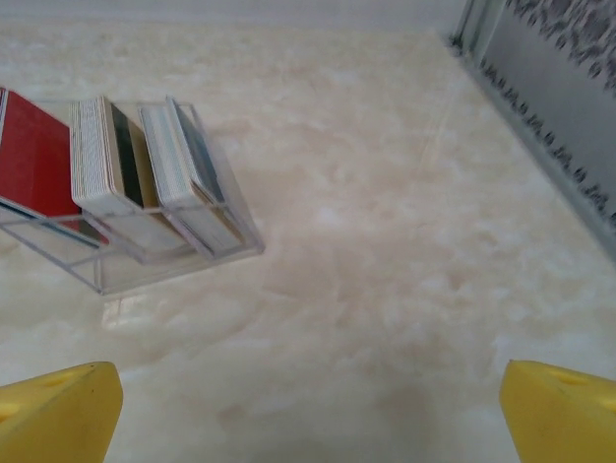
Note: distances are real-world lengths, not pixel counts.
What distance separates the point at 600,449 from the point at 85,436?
9.8cm

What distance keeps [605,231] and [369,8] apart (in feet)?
1.289

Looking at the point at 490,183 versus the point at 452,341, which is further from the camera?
the point at 490,183

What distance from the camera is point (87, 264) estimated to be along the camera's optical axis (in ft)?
0.735

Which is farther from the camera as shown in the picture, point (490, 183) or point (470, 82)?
point (470, 82)

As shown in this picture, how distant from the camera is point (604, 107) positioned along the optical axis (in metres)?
0.342

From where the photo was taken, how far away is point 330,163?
303mm

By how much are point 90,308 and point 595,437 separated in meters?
0.218

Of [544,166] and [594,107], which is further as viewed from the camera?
[594,107]

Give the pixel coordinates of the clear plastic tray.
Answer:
(143, 255)

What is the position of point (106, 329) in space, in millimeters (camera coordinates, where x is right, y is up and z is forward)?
(-104, -51, 199)

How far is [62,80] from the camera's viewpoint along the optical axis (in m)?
0.356

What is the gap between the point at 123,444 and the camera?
0.539 ft

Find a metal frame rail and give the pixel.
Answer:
(537,147)

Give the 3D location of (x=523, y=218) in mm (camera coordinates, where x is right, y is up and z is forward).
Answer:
(156, 10, 278)

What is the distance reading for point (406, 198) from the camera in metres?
0.283

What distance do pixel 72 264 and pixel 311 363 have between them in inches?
5.71

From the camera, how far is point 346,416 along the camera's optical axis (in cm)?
17.9

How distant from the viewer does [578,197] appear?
364 millimetres
